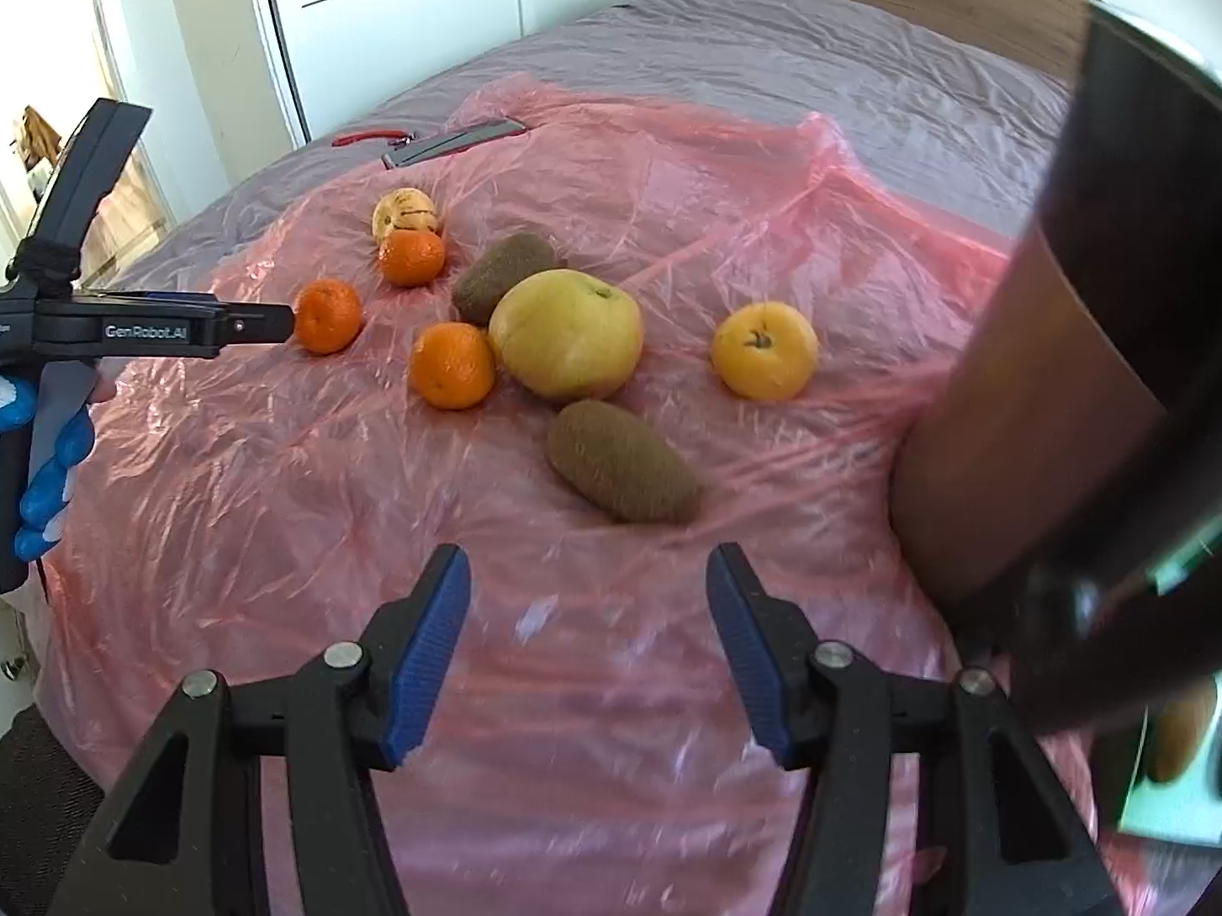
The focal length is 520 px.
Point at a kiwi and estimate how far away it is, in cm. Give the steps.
Position in the image: (622, 473)
Opposite edges: (556, 416), (694, 518)
Size in the image = √((694 - 556)² + (518 - 416)²) = 172 px
Actual size ≈ 7.5 cm
Depth = focal length × actual size / size in the image = 520 × 7.5 / 172 = 22.7 cm
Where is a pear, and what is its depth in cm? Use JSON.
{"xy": [568, 335], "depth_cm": 23.5}
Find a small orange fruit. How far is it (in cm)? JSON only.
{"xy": [765, 352], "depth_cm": 23.6}
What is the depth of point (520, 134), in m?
0.488
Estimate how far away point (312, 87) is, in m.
0.762
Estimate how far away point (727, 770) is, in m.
0.140
